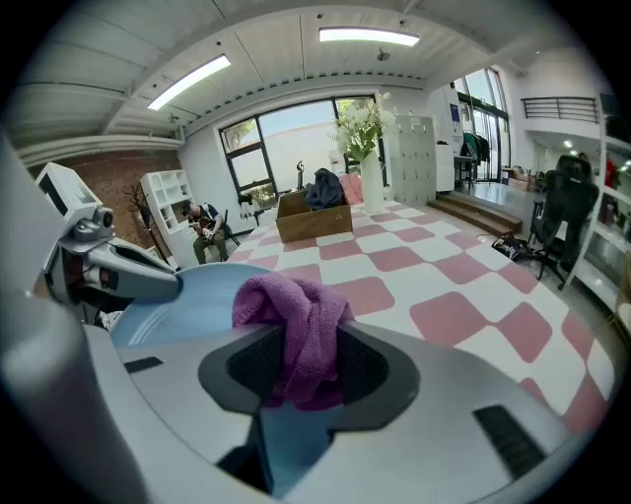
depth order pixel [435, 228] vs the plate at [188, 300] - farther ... pixel [435, 228]
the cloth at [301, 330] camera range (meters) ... 0.08
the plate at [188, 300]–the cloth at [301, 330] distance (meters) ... 0.14
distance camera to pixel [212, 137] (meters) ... 2.38
